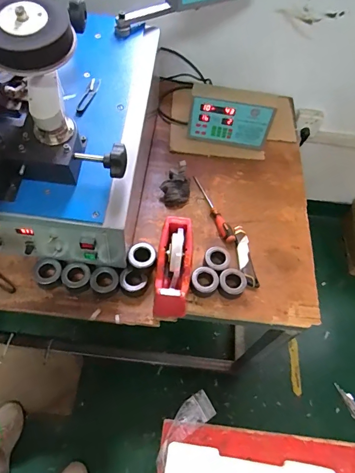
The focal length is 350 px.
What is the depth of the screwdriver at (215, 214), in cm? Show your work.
Opposite edges: (196, 177), (225, 242)
True size across the view: about 18.4 cm
Size in the image = sqrt((225 - 196)^2 + (242 - 177)^2) = 71 px
Depth = focal length * true size / size in the image = 350 * 18.4 / 71 = 90.7 cm
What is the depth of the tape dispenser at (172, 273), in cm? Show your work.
Opposite edges: (179, 217), (168, 319)
True size across the view: about 22.7 cm
Size in the image = sqrt((179 - 168)^2 + (319 - 217)^2) = 103 px
Depth = focal length * true size / size in the image = 350 * 22.7 / 103 = 77.1 cm
